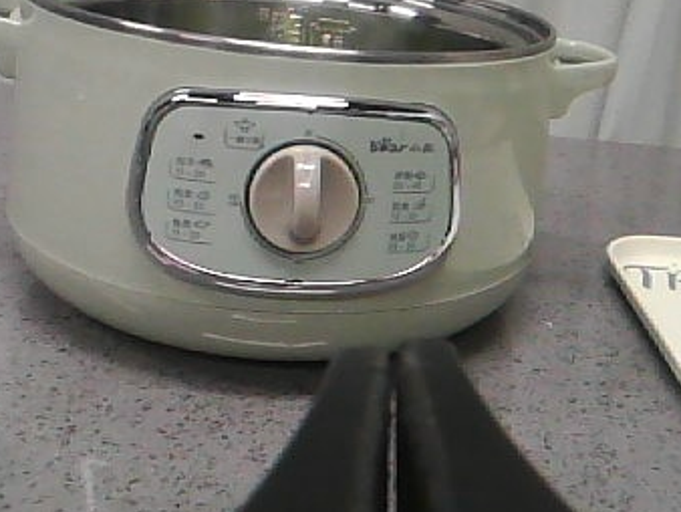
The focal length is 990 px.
[request] What's the straight distance from the round off-white dial at pixel [303, 192] over to the pot at pixel [273, 162], in mm? Return JSON.
[reply] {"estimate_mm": 16}
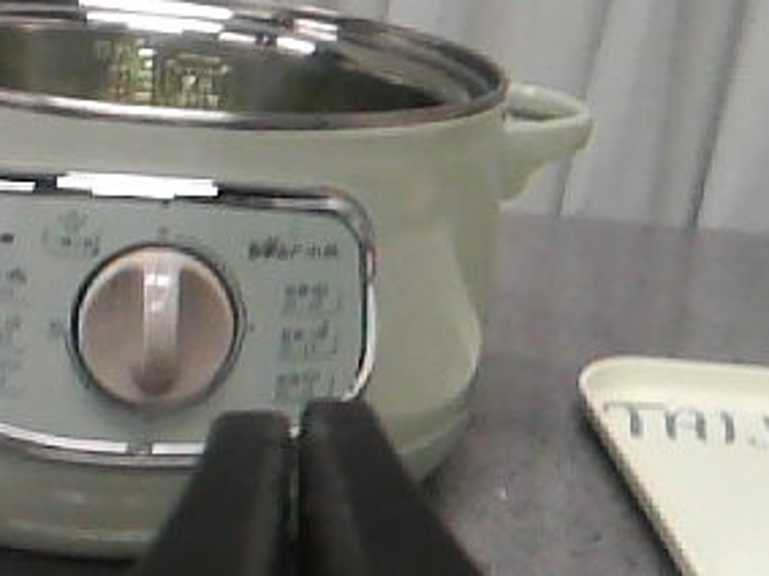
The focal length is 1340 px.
[request] What's the straight distance from the pot at pixel [63, 221] over to the round off-white dial at pixel [156, 316], in mm? Return JSON.
[reply] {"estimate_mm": 33}
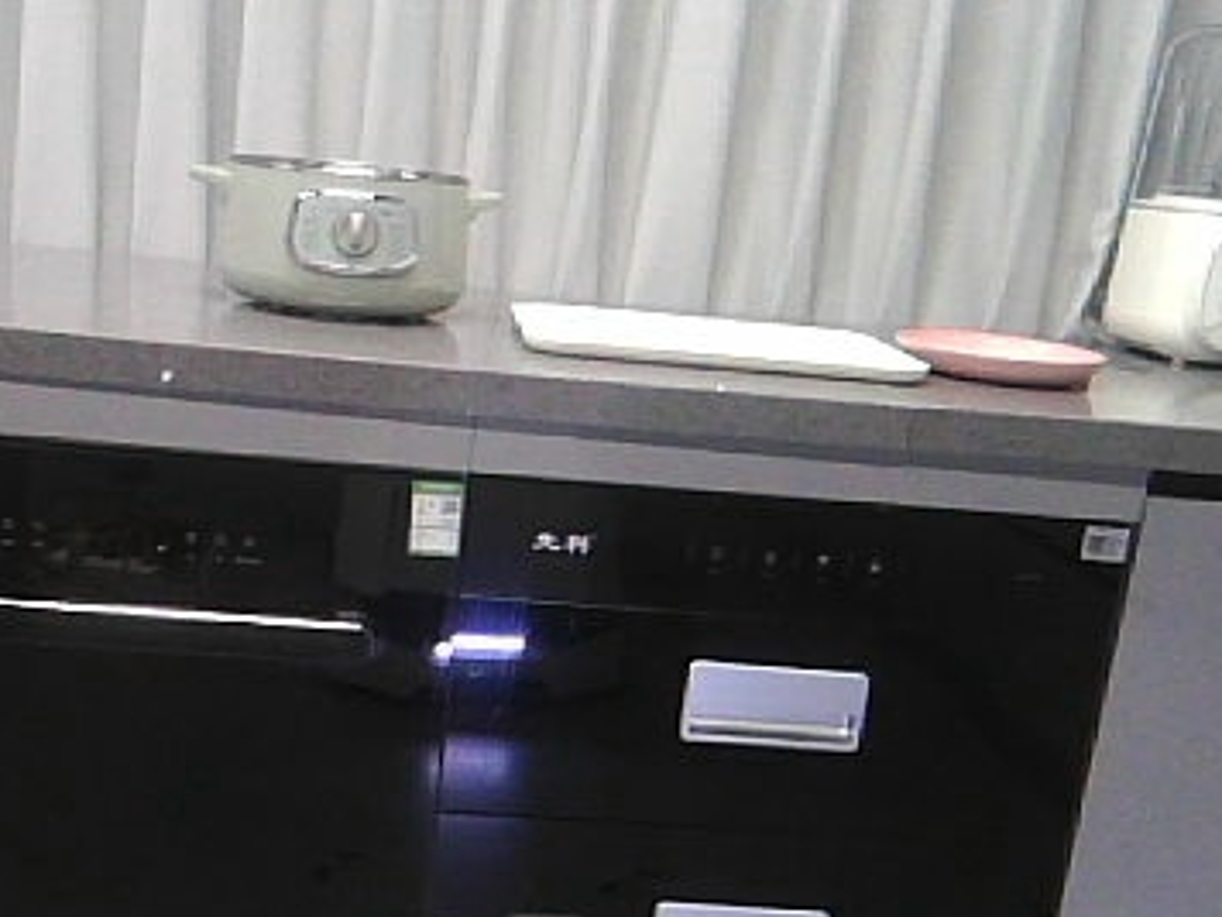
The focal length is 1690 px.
[request] What's the straight distance from the pot at pixel [344, 238] over to the white appliance at pixel [1220, 279], in mm? Return JSON.
[reply] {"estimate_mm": 970}
